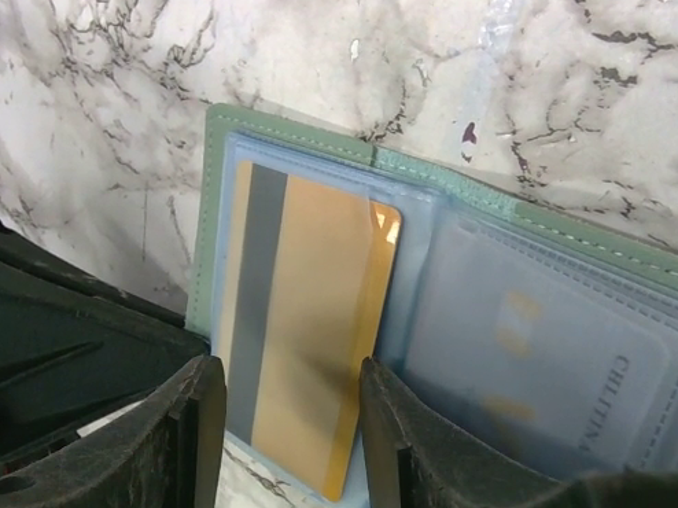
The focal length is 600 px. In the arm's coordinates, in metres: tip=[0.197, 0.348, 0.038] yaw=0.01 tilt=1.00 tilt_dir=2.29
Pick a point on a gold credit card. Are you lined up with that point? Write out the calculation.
Gold credit card: pixel (308, 320)
Going straight down, the gripper lands at: (330, 359)
Error right in the image ≈ -0.007 m
Error up in the image ≈ 0.009 m
Image right, in the arm's axes = (cos(yaw), sin(yaw)) = (cos(0.01), sin(0.01)) = (1.000, 0.010)
Image up, in the arm's axes = (-sin(yaw), cos(yaw)) = (-0.010, 1.000)
Move = error right * image right + error up * image up = -0.007 * (1.000, 0.010) + 0.009 * (-0.010, 1.000) = (-0.007, 0.009) m
Goal = tip + move = (0.197, 0.348) + (-0.007, 0.009) = (0.190, 0.357) m
Length of the move = sqrt((-0.007)^2 + 0.009^2) = 0.011 m
Lined up (within 0.02 m)? 0.011 < 0.02, so yes
